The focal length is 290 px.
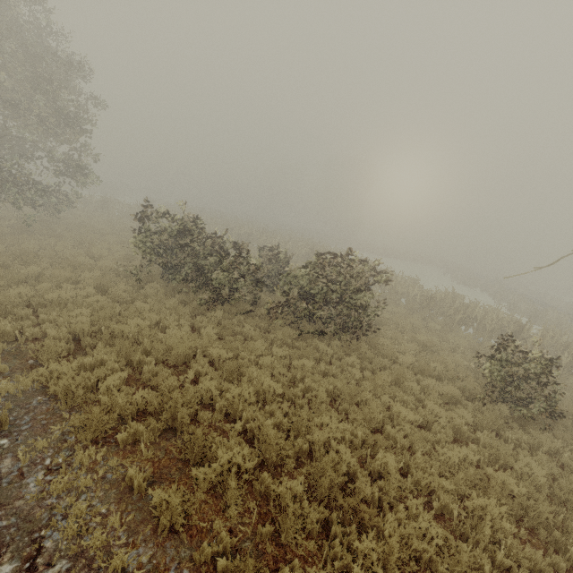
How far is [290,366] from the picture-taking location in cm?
820

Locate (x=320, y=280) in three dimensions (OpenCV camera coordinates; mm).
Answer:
(1213, -205, 10078)

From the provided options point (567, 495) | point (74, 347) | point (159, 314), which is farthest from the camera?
point (159, 314)

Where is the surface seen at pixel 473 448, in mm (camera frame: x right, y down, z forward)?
(4324, 3764, 6637)

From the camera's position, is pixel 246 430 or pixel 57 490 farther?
pixel 246 430

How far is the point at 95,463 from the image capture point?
15.2 ft

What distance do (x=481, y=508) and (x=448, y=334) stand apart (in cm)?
1102

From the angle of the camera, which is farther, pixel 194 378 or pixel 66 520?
pixel 194 378

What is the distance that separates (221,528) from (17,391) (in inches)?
192

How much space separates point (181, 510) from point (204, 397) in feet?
7.80

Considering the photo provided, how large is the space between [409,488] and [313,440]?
197 cm

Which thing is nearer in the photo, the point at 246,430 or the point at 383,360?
the point at 246,430

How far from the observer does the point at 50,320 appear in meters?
8.03

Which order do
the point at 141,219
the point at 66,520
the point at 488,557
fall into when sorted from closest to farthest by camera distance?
the point at 66,520
the point at 488,557
the point at 141,219

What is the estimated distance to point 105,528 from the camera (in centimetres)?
383

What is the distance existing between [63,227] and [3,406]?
1608cm

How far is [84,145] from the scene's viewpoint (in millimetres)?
16688

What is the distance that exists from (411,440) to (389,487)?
1.69 m

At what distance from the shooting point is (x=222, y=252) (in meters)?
12.7

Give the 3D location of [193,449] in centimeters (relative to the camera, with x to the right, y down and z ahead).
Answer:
(-160, 282, 495)

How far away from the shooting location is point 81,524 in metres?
3.76

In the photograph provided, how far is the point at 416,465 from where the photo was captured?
5801mm

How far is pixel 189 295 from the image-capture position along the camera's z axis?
11.8 metres
